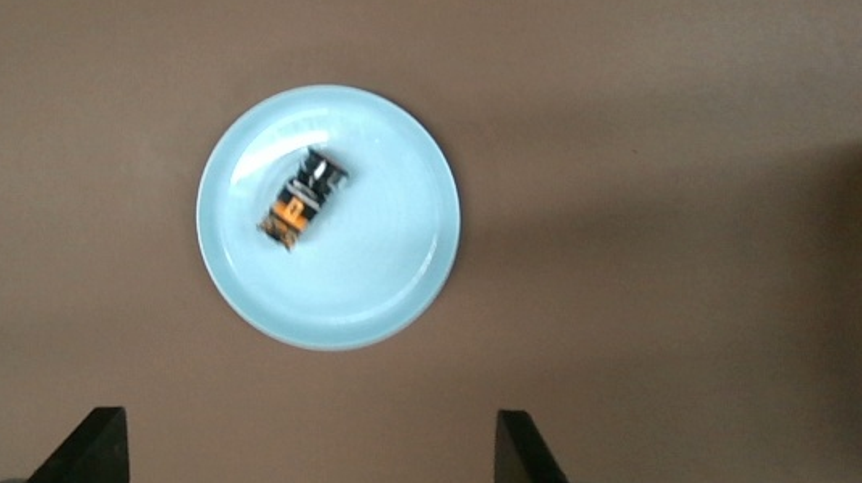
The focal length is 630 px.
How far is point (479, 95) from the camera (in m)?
0.441
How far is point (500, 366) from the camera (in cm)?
46.3
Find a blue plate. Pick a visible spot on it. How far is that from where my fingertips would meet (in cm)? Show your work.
Where the fingertips would meet: at (312, 444), depth ≈ 16.4 cm
Blue plate: at (372, 258), depth ≈ 45.4 cm
Ahead = object depth - fingertip depth = 45.4 - 16.4 = 29.0 cm
Right of the fingertips ≈ 2.6 cm
Down from the fingertips ≈ -2.6 cm
Straight-line distance = √(ahead² + right² + down²) = √(29.0² + 2.6² + (-2.6)²) = 29.2 cm
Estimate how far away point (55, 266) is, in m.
0.477
